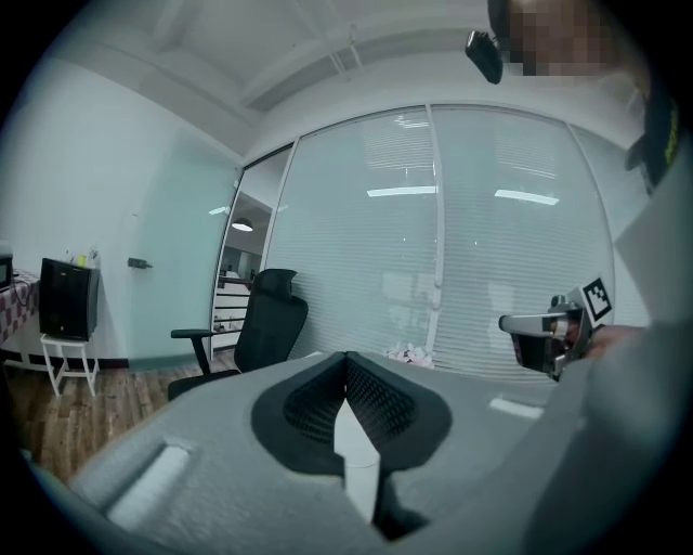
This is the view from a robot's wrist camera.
[INFO] camera-to-spot at [351, 422] distance: 34cm
[INFO] the spot at [355, 142] distance from lens: 95cm
[INFO] Euclidean the spot at [258, 197]–the spot at [387, 178]: 141cm
[INFO] real distance the spot at [409, 258] to the spot at [237, 150]: 239cm
[INFO] estimated depth of the spot at [409, 258]: 73cm
[INFO] depth of the spot at [258, 197]: 155cm
